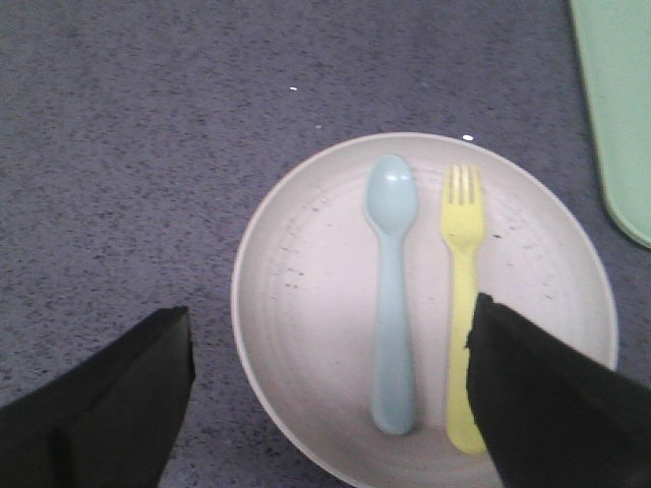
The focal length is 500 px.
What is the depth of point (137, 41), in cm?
38.5
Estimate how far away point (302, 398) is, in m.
0.266
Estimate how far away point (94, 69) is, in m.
0.373
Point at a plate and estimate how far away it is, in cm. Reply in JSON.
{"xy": [305, 305], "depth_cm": 29.0}
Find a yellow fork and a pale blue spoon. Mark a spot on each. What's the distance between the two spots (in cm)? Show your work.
Yellow fork: at (463, 295), depth ≈ 27.9 cm
Pale blue spoon: at (392, 295), depth ≈ 28.6 cm
Difference across the image ≈ 3.9 cm
Depth difference = 28.6 − 27.9 = 0.7 cm
Straight-line distance = √(difference across the image² + depth difference²) = √(3.9² + 0.7²) = 4.0 cm
